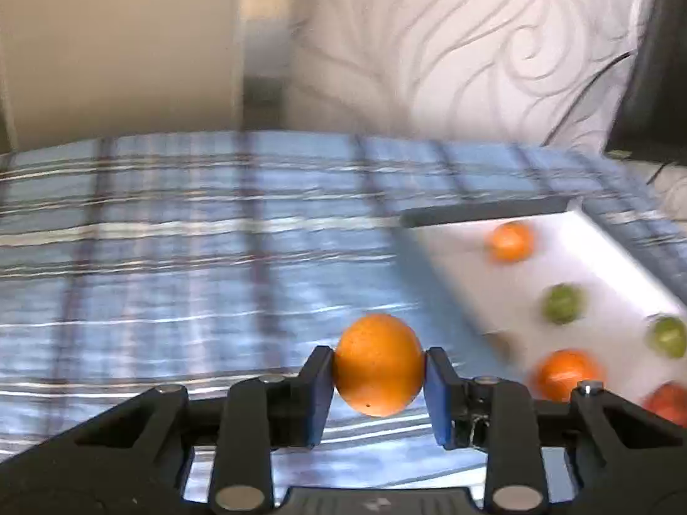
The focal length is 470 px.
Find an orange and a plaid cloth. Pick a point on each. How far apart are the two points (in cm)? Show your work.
Orange: at (379, 354), depth ≈ 13.9 cm
Plaid cloth: at (120, 266), depth ≈ 28.4 cm
Gap in the image plane ≈ 17.6 cm
Depth gap = 28.4 − 13.9 = 14.5 cm
Distance = √(gap in the image plane² + depth gap²) = √(17.6² + 14.5²) = 22.8 cm
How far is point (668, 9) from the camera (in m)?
0.49
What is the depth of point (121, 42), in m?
0.40
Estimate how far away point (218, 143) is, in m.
0.39
